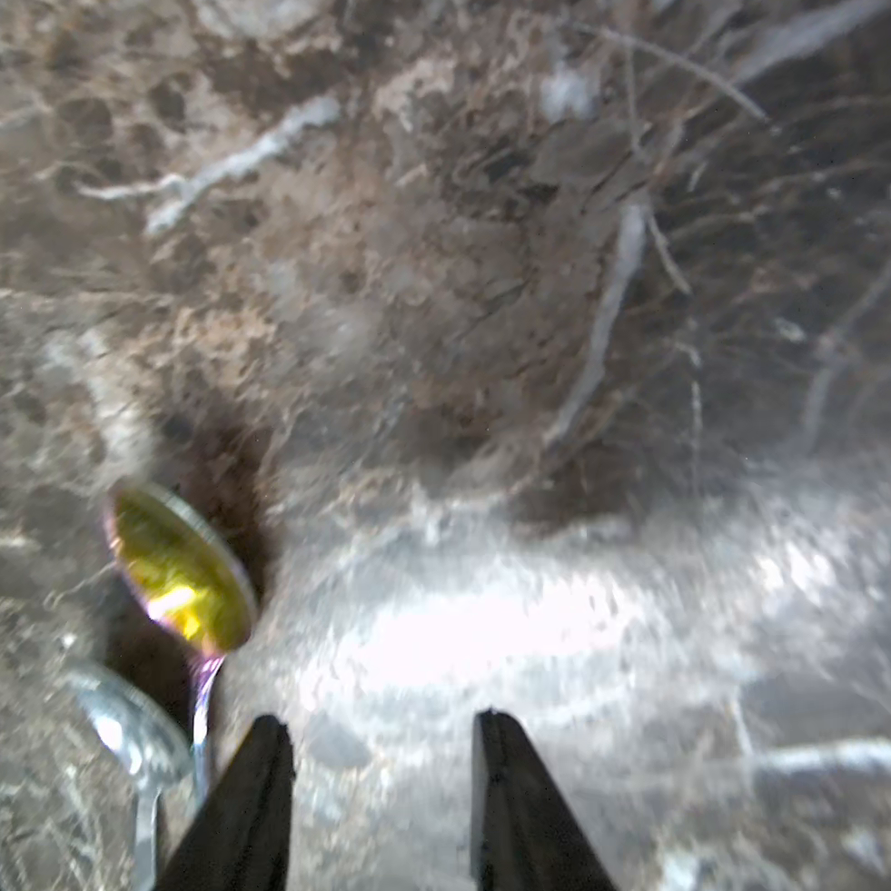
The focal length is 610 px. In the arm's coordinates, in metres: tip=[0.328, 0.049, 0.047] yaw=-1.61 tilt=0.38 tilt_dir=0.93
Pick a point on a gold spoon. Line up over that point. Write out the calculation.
Gold spoon: pixel (183, 572)
Going straight down, the gripper lands at: (436, 596)
Gap right in the image ~ -0.051 m
Gap up in the image ~ 0.004 m
Image right, in the arm's axes = (cos(yaw), sin(yaw)) = (cos(-1.61), sin(-1.61)) = (-0.039, -0.999)
Image up, in the arm's axes = (-sin(yaw), cos(yaw)) = (0.999, -0.039)
Move = gap right * image right + gap up * image up = -0.051 * (-0.039, -0.999) + 0.004 * (0.999, -0.039) = (0.006, 0.051) m
Goal = tip + move = (0.328, 0.049) + (0.006, 0.051) = (0.334, 0.100) m
Distance to move = sqrt(0.006**2 + 0.051**2) = 0.051 m
Lined up before the move (within 0.02 m)? 0.051 >= 0.02, so no
